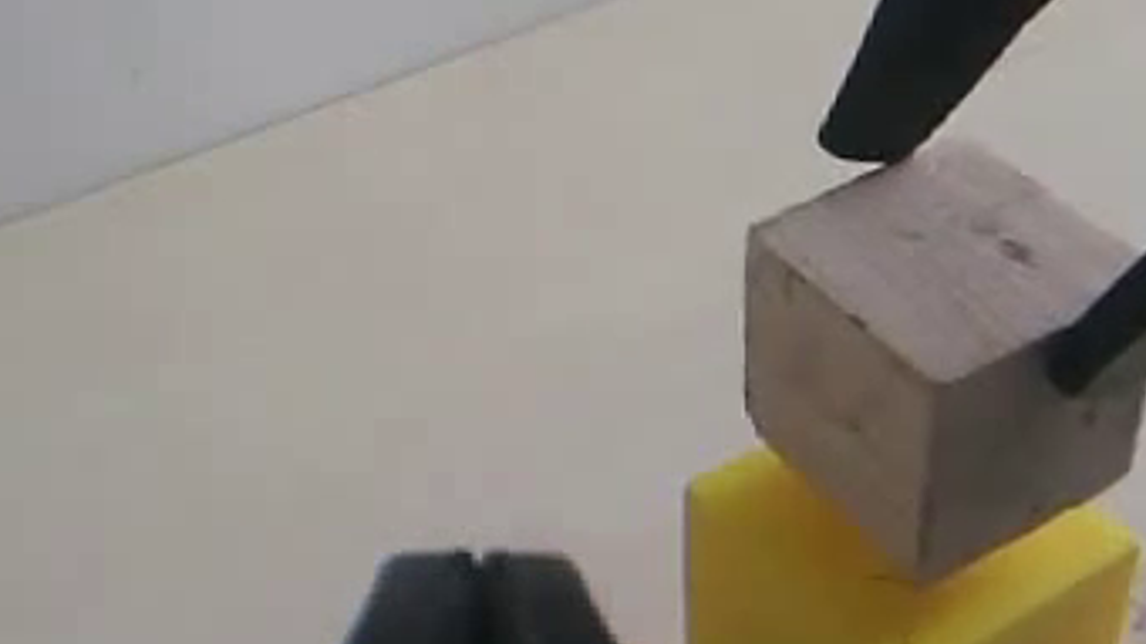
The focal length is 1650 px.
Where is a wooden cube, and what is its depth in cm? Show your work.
Position in the image: (911, 291)
Endpoints: (861, 179), (1034, 525)
Size in pixels = sqrt((1034 - 861)^2 + (525 - 179)^2) = 387 px
Actual size ≈ 6.8 cm
Depth = focal length * actual size / size in pixels = 1650 * 6.8 / 387 = 29.0 cm
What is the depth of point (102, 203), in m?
0.678
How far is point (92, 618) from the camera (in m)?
0.504
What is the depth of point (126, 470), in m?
0.553
